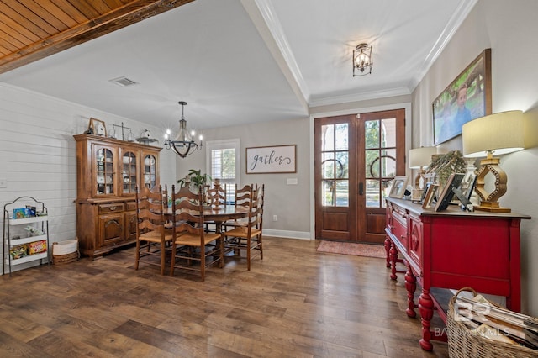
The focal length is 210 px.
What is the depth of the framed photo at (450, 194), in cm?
137.3
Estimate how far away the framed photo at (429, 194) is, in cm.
150.9
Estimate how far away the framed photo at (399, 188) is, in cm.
254.7
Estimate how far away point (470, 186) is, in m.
1.461
